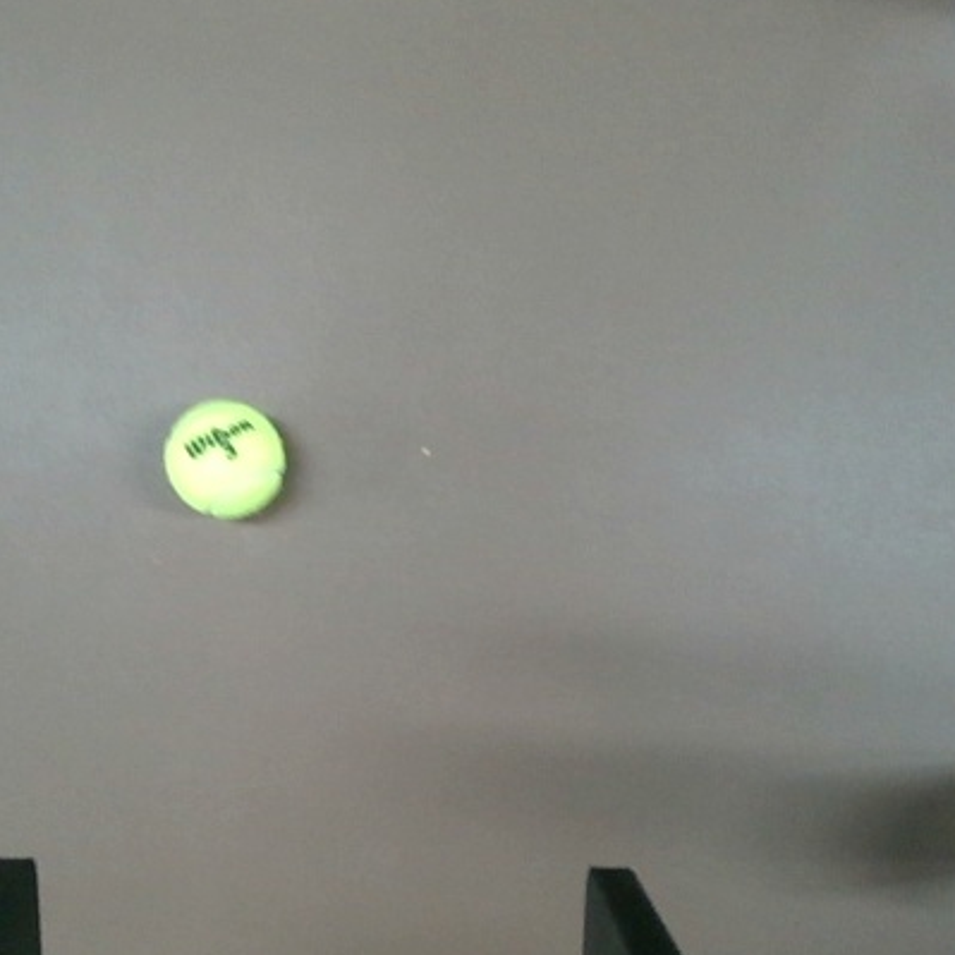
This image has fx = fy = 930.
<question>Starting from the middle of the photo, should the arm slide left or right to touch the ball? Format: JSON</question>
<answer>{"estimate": "left"}</answer>
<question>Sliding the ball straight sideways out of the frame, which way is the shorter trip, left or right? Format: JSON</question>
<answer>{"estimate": "left"}</answer>
